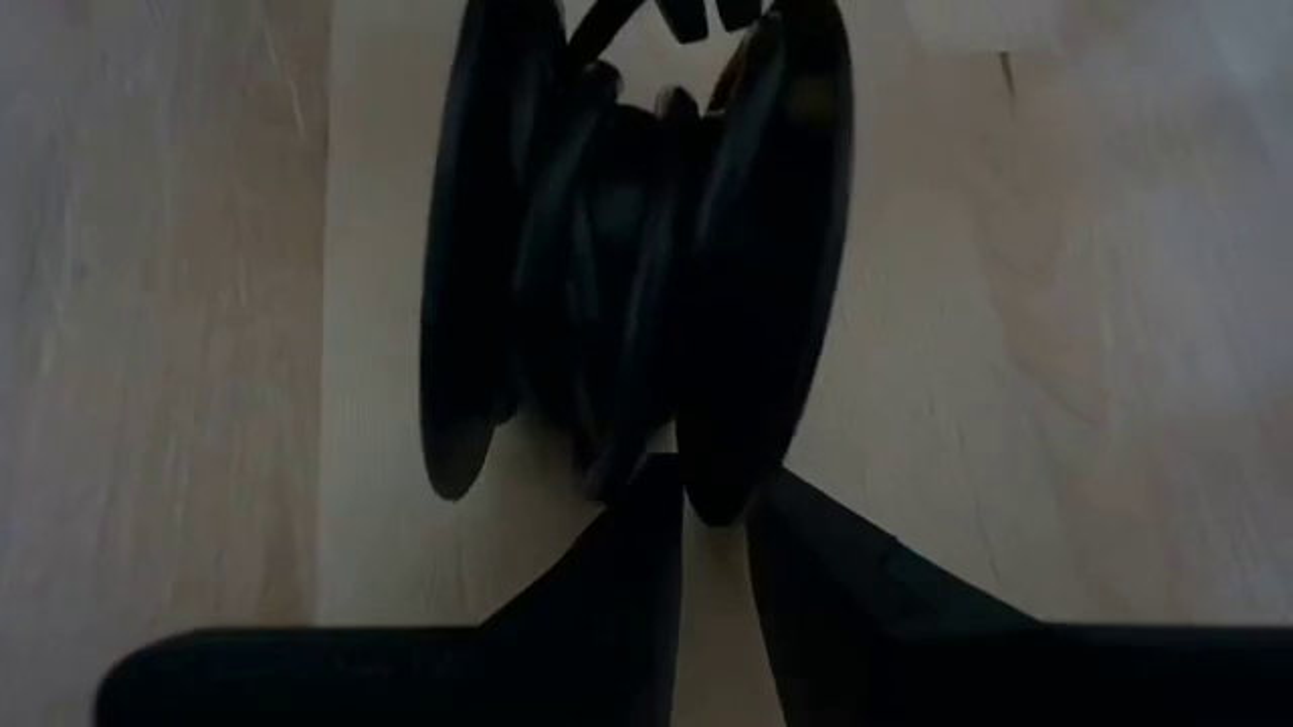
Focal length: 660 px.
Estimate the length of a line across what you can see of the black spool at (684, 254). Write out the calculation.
True size: about 4.2 cm
Opposite edges: (429, 231), (840, 268)
Size in pixels = sqrt((840 - 429)^2 + (268 - 231)^2) = 413 px
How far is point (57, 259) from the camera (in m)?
0.10
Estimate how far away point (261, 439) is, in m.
0.10
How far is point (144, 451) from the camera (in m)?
0.10
